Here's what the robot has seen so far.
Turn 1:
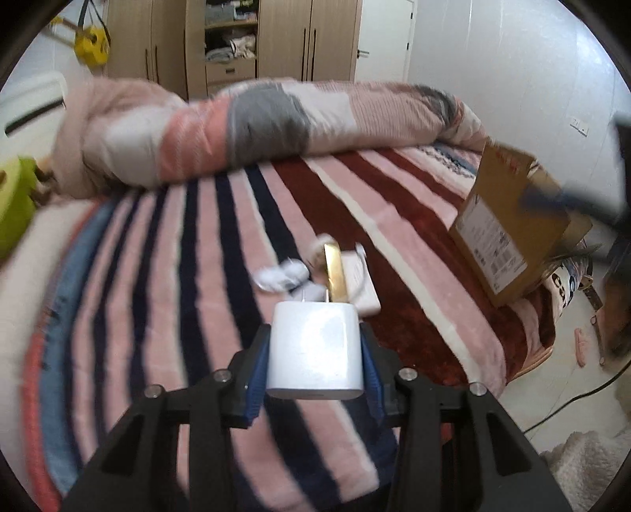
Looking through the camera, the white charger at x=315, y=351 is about 9.8cm away.
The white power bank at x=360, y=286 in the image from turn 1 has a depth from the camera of 27.5cm.
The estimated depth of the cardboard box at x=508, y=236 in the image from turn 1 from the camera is 23.3cm.
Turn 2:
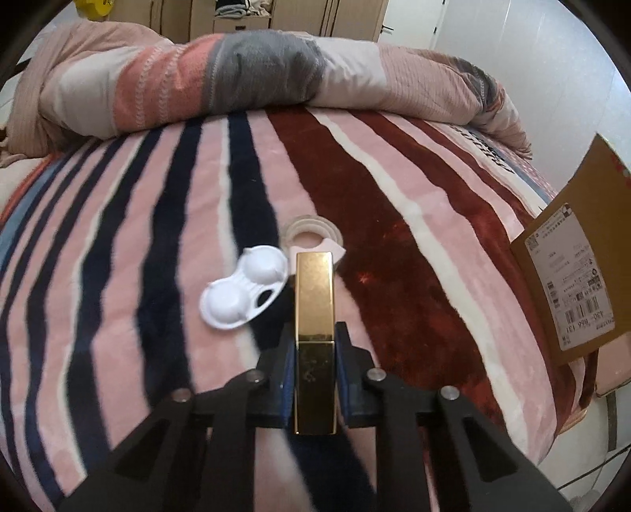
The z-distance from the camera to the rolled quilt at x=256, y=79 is 28.4cm.
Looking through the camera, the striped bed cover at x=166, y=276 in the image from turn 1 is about 28.4cm away.
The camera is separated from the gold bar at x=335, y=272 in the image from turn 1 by 27.6cm.
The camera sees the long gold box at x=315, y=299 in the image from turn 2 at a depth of 11.6cm.
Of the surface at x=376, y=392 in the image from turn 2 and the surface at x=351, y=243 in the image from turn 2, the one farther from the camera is the surface at x=351, y=243 in the image from turn 2.
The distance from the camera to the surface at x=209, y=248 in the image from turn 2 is 15.5cm.
